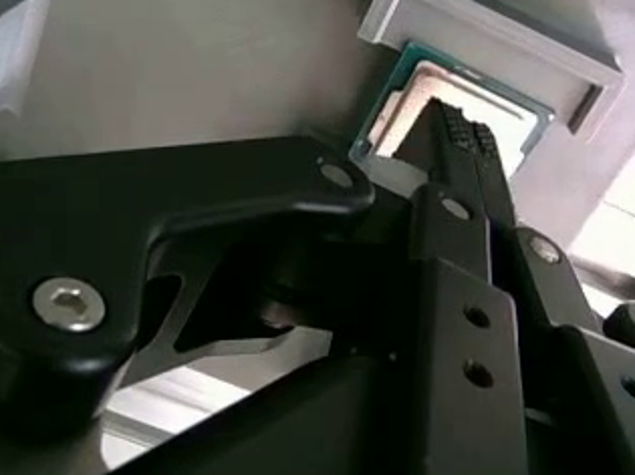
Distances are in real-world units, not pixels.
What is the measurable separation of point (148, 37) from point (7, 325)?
0.129 m

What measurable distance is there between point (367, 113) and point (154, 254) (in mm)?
109

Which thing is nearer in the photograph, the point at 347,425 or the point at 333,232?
the point at 347,425

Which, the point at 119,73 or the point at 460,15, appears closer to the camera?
the point at 460,15

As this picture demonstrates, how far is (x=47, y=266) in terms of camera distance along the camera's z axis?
0.261ft

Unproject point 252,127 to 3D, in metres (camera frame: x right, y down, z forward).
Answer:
(-0.016, -0.027, 0.198)

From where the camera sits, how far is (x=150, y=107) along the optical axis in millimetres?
198

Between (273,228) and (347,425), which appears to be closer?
(347,425)

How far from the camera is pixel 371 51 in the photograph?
0.183m

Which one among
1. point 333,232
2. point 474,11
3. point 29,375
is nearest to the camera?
point 29,375

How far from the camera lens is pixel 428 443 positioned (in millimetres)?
72

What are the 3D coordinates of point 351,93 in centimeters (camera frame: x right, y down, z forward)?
(0.8, -3.4, 19.0)

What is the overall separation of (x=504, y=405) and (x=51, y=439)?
0.144ft

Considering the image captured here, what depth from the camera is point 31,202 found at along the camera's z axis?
8.7 cm

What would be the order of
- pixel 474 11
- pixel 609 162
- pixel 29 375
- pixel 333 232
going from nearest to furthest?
pixel 29 375
pixel 333 232
pixel 474 11
pixel 609 162

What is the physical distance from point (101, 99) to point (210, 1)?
38 mm

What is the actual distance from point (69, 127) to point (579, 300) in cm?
13.8

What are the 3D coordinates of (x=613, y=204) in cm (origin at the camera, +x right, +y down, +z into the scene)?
(7.8, -0.9, 20.5)

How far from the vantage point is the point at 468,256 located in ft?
0.368

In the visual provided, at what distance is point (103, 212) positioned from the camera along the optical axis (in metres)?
0.090

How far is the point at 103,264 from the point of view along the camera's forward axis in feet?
0.272

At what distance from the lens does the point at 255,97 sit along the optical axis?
0.193 m

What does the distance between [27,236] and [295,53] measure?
0.115 metres
